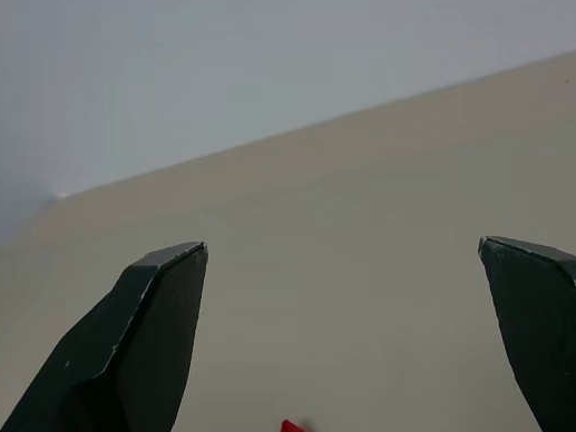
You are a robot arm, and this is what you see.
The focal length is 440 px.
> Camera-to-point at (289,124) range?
around 69.2 centimeters
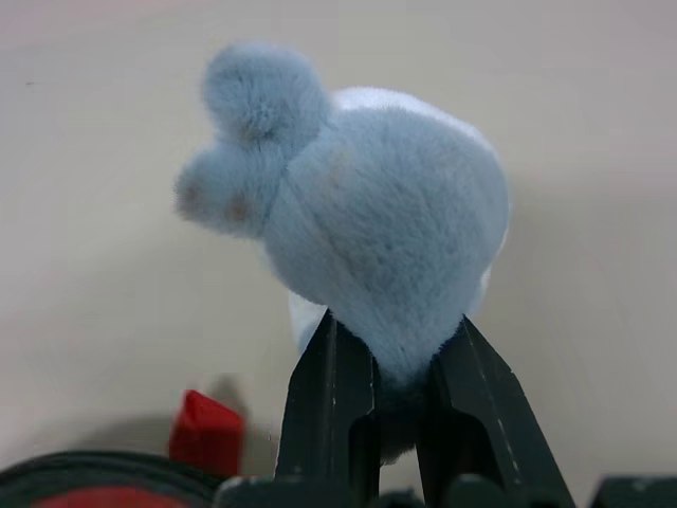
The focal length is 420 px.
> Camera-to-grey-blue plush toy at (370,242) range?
around 6.3 centimeters
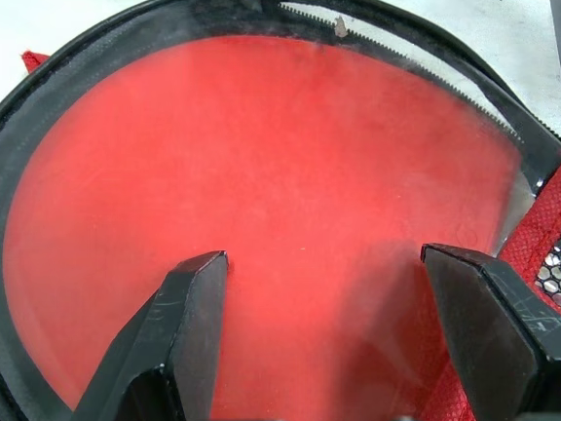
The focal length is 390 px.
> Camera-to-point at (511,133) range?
around 12.3 centimeters
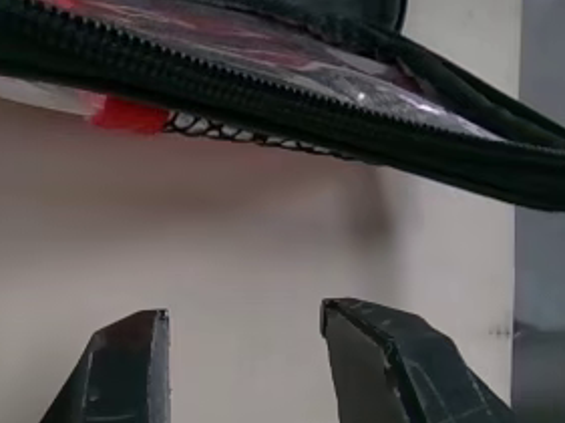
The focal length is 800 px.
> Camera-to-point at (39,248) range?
around 18.0 centimeters
